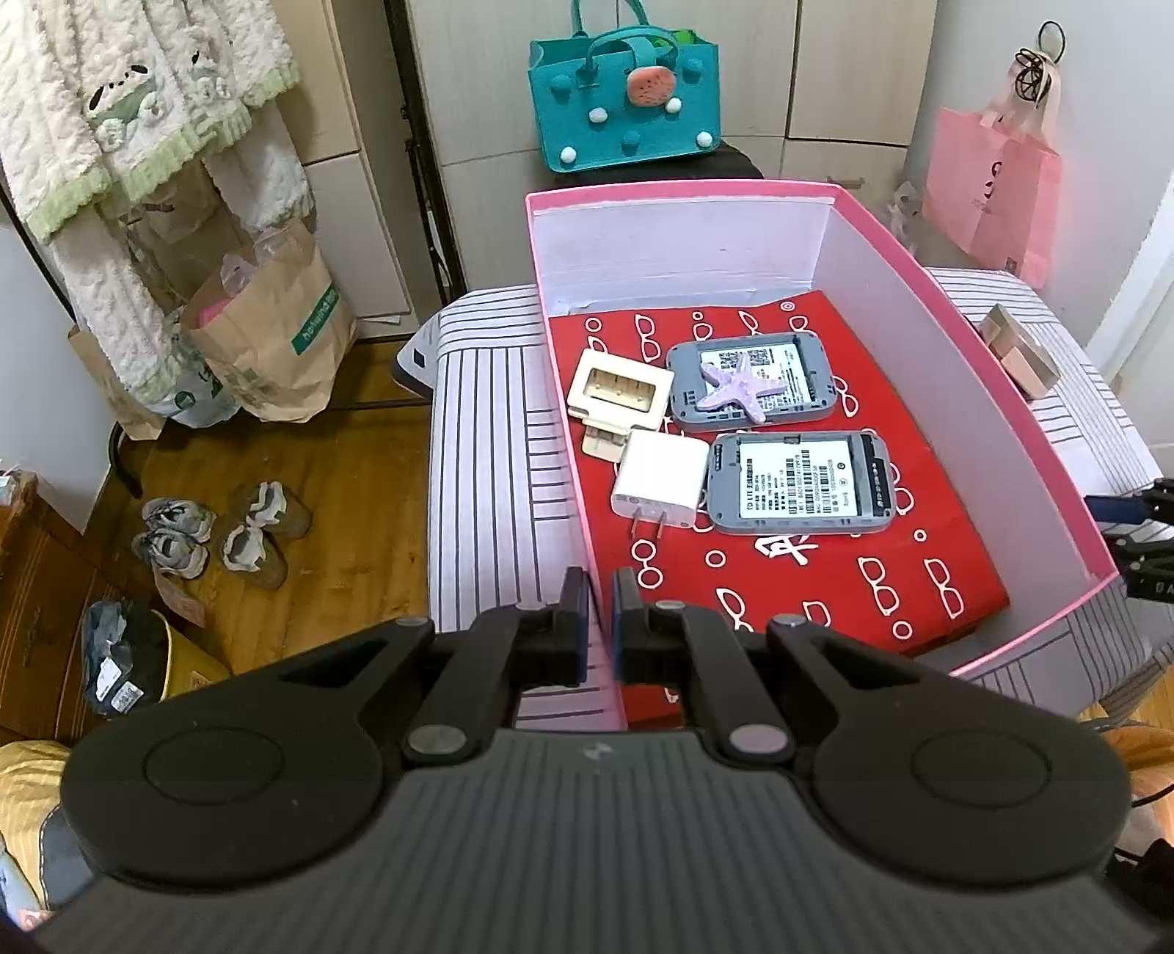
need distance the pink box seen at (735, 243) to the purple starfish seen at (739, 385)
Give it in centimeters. Roughly 10.7 centimetres
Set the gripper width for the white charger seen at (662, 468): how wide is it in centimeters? Roughly 4.2 centimetres
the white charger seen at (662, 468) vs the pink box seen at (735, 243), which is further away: The pink box
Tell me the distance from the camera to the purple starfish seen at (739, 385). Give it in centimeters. Roughly 29.5 centimetres
